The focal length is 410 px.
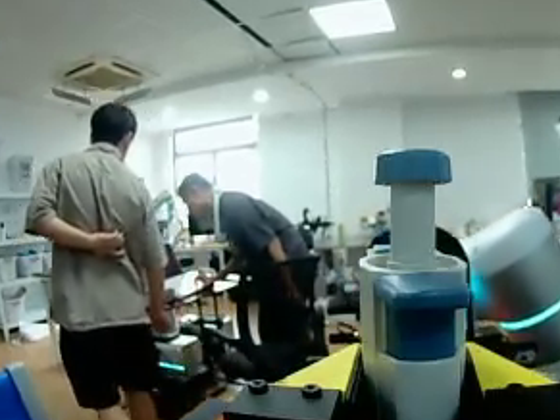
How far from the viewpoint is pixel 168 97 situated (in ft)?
15.46

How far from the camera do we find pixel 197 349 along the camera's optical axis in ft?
8.83

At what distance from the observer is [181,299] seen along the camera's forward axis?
6.612 ft

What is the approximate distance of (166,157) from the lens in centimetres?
646.6

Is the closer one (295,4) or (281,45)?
(295,4)

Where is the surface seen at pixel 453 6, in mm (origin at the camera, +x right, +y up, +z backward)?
(1267, 1619, -2717)

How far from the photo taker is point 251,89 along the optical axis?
463.6cm

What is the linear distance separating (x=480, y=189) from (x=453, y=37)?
7.126 ft

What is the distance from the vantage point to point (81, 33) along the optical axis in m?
2.92

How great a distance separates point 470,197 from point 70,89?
5.08 m

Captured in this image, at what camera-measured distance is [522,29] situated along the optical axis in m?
2.97

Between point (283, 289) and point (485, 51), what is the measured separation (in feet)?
9.90

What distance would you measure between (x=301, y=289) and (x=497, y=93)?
14.056 feet

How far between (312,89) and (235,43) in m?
1.44

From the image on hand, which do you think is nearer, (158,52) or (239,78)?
(158,52)

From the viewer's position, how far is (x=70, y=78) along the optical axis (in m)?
3.83

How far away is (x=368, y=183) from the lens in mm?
5237

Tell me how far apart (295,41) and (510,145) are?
10.157ft

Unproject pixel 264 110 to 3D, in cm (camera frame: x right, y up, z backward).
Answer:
(-25.2, 135.9, -561.5)

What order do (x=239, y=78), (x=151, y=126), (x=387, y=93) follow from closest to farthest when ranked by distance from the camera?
(x=239, y=78), (x=387, y=93), (x=151, y=126)

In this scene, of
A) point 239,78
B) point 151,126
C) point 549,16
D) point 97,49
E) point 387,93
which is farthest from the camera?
point 151,126

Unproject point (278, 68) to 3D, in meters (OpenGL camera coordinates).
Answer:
(-0.074, 1.429, -4.037)

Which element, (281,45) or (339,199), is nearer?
(281,45)
